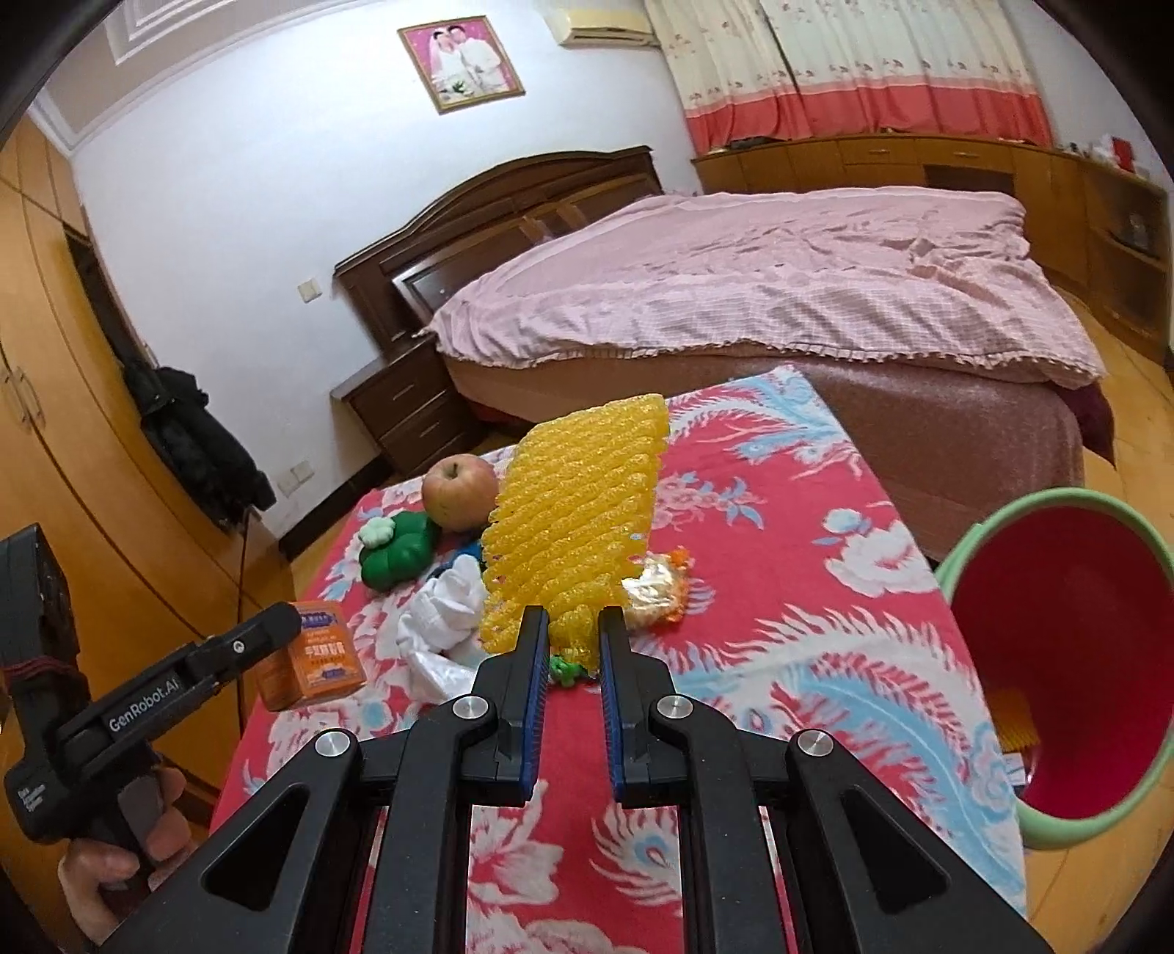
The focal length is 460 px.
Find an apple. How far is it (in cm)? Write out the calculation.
Location: (458, 488)
Edges: (460, 454), (460, 530)
Size in pixels = 530 - 454 = 76 px
True size: about 6.7 cm
Depth = focal length * true size / size in pixels = 460 * 6.7 / 76 = 40.6 cm
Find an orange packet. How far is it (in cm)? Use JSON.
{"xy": [320, 667], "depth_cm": 18.0}
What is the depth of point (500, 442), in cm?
179.3
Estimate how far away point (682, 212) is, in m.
1.867
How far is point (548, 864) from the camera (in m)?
0.170
